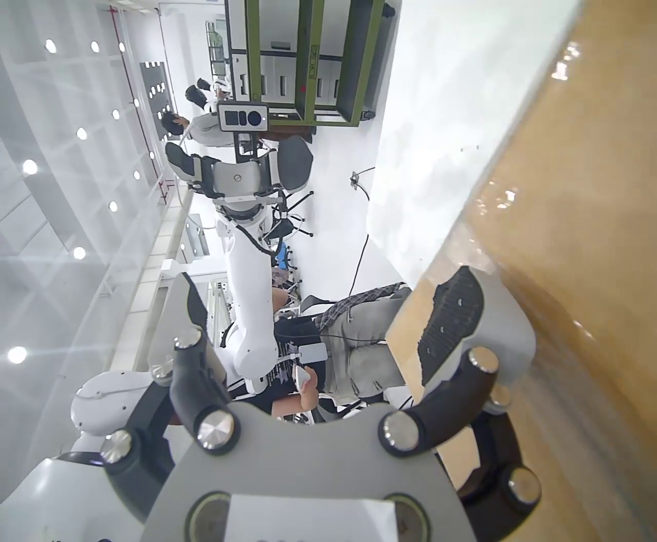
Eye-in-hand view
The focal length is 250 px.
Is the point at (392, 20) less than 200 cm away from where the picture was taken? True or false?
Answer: true
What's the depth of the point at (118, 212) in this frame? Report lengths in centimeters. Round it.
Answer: 490 cm.
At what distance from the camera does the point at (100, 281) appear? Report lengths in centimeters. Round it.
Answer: Close to 436 cm.
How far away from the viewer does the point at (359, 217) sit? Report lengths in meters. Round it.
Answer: Roughly 1.96 m.
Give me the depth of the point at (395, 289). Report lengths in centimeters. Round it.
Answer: Its depth is about 96 cm.
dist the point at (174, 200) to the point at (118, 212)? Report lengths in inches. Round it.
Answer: My estimate is 59 in.
